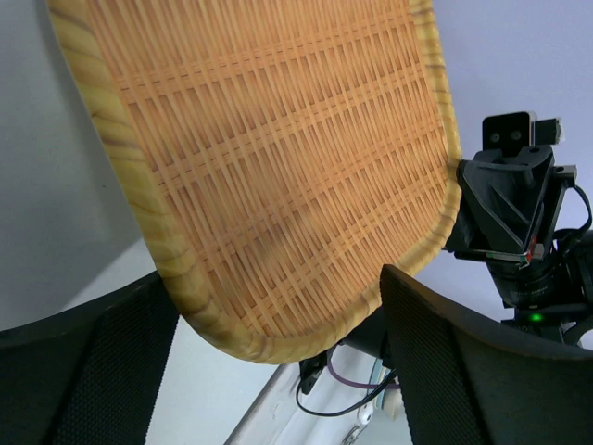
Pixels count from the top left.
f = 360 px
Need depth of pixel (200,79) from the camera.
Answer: 5.2 inches
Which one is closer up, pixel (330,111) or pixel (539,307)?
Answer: Pixel (330,111)
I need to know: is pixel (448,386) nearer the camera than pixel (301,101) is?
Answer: Yep
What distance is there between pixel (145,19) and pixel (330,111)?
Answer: 3.4 inches
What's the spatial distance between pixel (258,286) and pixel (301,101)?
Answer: 3.3 inches
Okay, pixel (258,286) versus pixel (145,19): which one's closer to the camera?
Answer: Pixel (145,19)
